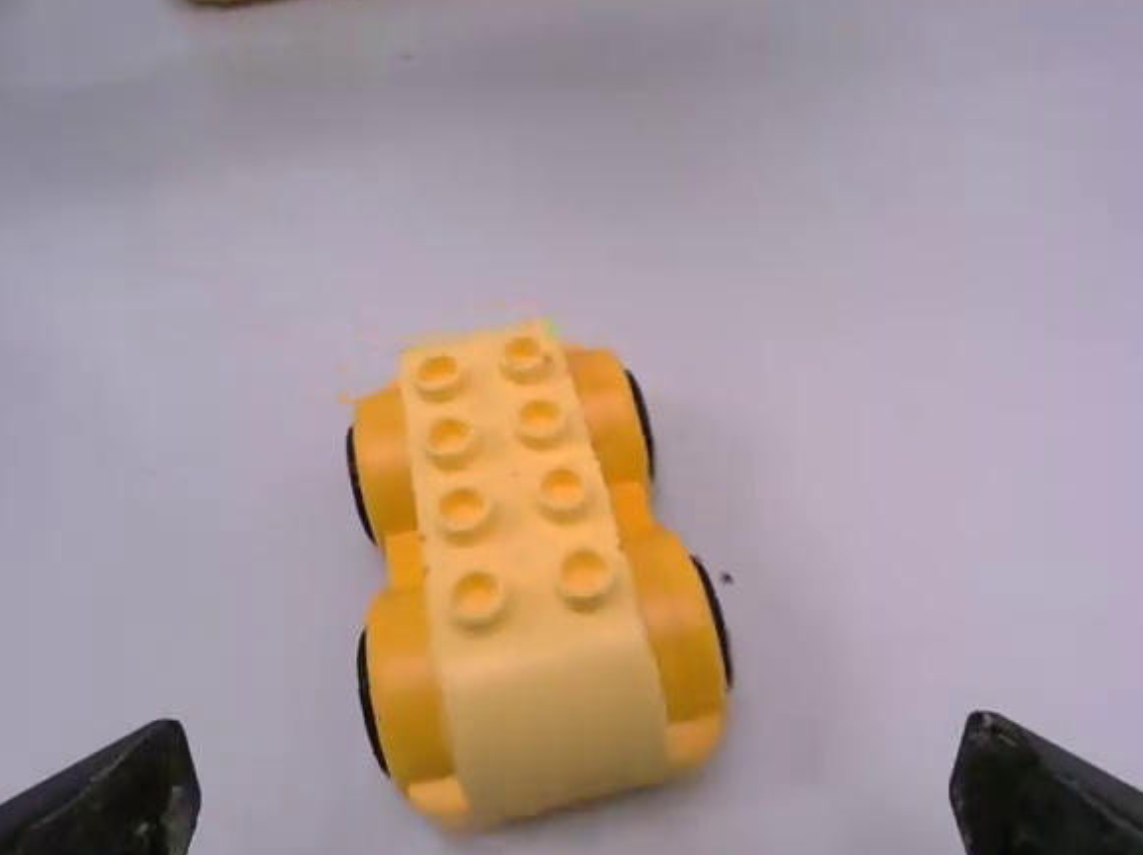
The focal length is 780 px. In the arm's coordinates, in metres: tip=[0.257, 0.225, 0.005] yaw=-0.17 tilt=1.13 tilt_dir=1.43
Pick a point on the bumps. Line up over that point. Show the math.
Bumps: pixel (464, 511)
Where the gripper would land: (595, 852)
Error right in the picture ≈ -0.019 m
Error up in the picture ≈ 0.043 m
Picture right, in the arm's axes = (cos(yaw), sin(yaw)) = (cos(-0.17), sin(-0.17)) = (0.986, -0.169)
Picture up, in the arm's axes = (-sin(yaw), cos(yaw)) = (0.169, 0.986)
Move = error right * picture right + error up * picture up = -0.019 * (0.986, -0.169) + 0.043 * (0.169, 0.986) = (-0.011, 0.046) m
Goal = tip + move = (0.257, 0.225) + (-0.011, 0.046) = (0.246, 0.271) m
Length of the move = sqrt((-0.011)^2 + 0.046^2) = 0.047 m
Lined up already (within 0.02 m)? 0.047 >= 0.02, so no
